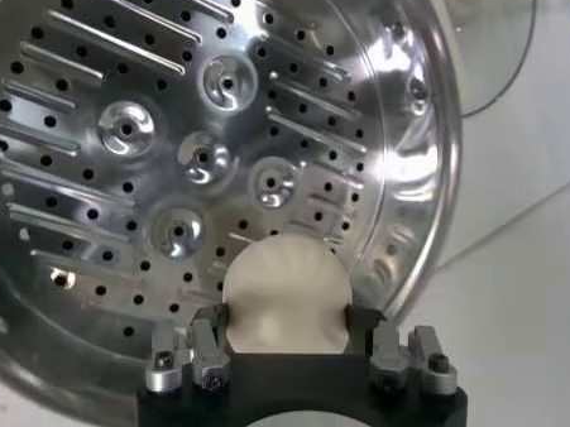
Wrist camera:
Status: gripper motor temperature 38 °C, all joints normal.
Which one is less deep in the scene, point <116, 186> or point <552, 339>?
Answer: Should be point <116, 186>.
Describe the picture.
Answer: A gripper holds a smooth, pale, rounded object over a shiny metal steamer tray with holes and raised ridges, on a white surface.
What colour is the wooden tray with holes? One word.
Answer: Metal
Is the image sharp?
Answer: No, a bit soft
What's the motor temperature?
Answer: 38 °C
